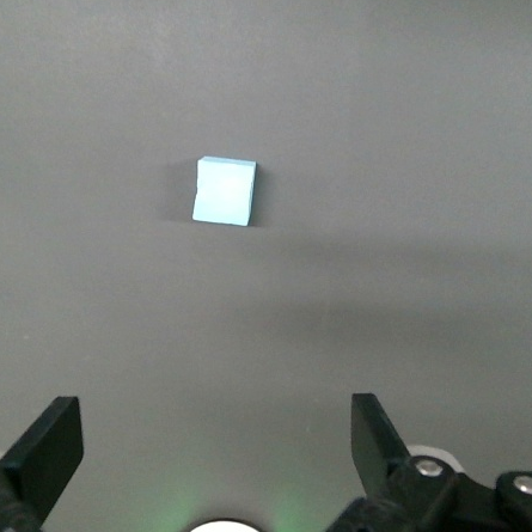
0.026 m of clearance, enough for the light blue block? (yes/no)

no

